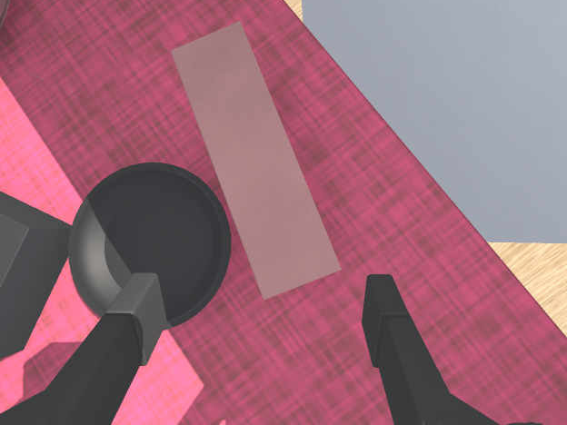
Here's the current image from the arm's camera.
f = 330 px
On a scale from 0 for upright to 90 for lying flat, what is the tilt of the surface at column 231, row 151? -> 90 deg.
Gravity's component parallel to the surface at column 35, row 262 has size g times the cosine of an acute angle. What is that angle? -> 0 deg.
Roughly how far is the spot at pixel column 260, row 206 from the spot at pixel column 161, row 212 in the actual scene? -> 11.0 cm.
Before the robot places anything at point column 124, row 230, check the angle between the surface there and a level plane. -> 0 deg.
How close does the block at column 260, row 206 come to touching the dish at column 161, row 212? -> 1.6 cm.
